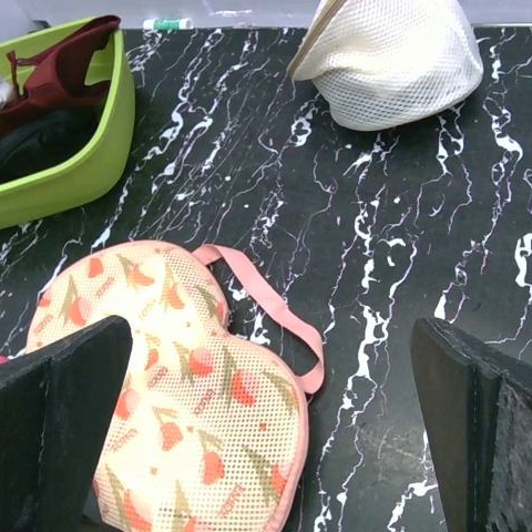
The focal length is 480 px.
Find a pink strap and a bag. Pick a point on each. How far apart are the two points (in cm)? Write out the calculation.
Pink strap: at (207, 254), depth ≈ 48.4 cm
Bag: at (387, 55), depth ≈ 44.2 cm
Difference across the image ≈ 25.1 cm
Depth difference = 48.4 − 44.2 = 4.2 cm
Distance = √(difference across the image² + depth difference²) = √(25.1² + 4.2²) = 25.4 cm
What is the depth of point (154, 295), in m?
0.432
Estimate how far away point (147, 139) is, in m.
0.598
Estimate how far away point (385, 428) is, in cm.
36.5
